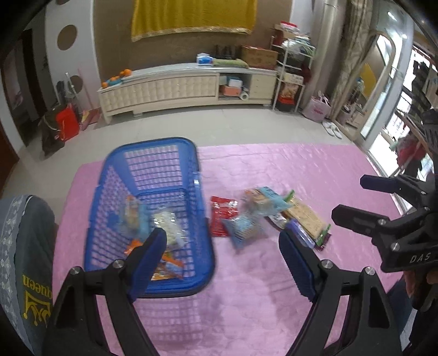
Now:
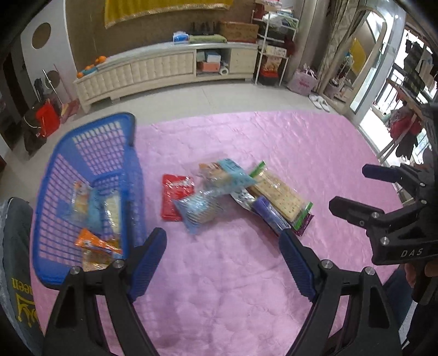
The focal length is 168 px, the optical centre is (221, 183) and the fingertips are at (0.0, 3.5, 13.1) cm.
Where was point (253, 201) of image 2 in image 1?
[285, 222]
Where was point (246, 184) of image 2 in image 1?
[282, 208]
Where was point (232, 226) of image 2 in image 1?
[269, 242]
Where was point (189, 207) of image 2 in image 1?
[237, 225]
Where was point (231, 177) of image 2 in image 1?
[272, 202]
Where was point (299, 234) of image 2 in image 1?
[320, 249]
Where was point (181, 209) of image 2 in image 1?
[229, 227]
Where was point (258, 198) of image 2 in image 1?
[290, 220]
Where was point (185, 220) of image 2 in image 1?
[232, 236]
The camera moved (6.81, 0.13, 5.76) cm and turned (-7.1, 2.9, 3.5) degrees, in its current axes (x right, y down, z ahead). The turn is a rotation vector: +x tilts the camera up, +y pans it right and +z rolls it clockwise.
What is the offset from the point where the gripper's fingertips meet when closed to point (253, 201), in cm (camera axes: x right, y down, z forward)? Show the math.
Match in image 1: (285, 222)
Lens distortion: too large to triangulate
Depth by eye ≈ 29.2 cm
Right of the camera = (x − centre x) × depth ÷ focal length = (253 − 221) × 29.2 ÷ 168 = 5.6 cm
Down from the camera = (y − centre y) × depth ÷ focal length = (201 − 183) × 29.2 ÷ 168 = 3.1 cm
From the fingertips = (right, down, depth) − fingertips = (5.6, 3.1, 29.2) − (0.0, 3.5, 13.1) = (5.6, -0.4, 16.1) cm
Between the fingers? no
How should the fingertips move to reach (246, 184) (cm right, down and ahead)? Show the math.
Match in image 1: (282, 208)
Lens distortion: too large to triangulate
Depth by eye ≈ 26.8 cm
Right of the camera = (x − centre x) × depth ÷ focal length = (246 − 221) × 26.8 ÷ 168 = 4.0 cm
Down from the camera = (y − centre y) × depth ÷ focal length = (184 − 183) × 26.8 ÷ 168 = 0.2 cm
From the fingertips = (right, down, depth) − fingertips = (4.0, 0.2, 26.8) − (0.0, 3.5, 13.1) = (4.0, -3.3, 13.7) cm
Between the fingers? no
